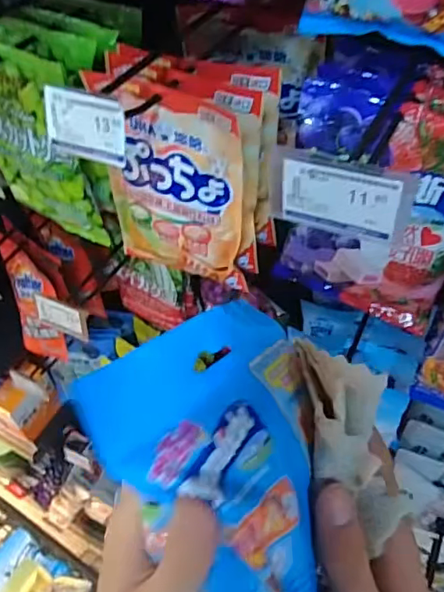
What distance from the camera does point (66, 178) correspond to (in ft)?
1.715

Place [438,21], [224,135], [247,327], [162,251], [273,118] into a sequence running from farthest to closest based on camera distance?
[162,251] → [273,118] → [224,135] → [438,21] → [247,327]

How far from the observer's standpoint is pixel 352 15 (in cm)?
37.0

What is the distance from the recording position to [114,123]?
344 mm

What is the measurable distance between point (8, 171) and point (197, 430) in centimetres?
45.5

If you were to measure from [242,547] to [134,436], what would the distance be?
0.199ft

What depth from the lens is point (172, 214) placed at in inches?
19.25

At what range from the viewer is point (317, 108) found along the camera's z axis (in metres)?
0.420

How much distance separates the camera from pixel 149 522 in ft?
0.770

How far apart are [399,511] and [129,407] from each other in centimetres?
14.3

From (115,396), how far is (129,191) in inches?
13.14

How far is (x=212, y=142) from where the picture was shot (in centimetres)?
42.2

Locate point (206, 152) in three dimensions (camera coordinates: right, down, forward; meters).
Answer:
(-0.013, -0.115, 0.432)

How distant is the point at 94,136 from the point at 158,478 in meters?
0.249

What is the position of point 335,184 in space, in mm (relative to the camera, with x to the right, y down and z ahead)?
(63, -61, 298)

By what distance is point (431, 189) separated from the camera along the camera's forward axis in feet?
1.377

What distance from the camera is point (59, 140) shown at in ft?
1.225

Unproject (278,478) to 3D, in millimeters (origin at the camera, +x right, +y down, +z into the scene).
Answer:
(25, 80, 230)

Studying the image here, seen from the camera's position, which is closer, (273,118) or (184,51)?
(273,118)

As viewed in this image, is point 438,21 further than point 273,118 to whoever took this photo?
No

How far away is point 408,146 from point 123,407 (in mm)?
312

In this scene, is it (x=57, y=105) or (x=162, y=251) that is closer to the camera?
(x=57, y=105)

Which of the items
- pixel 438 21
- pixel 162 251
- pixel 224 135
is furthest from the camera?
pixel 162 251
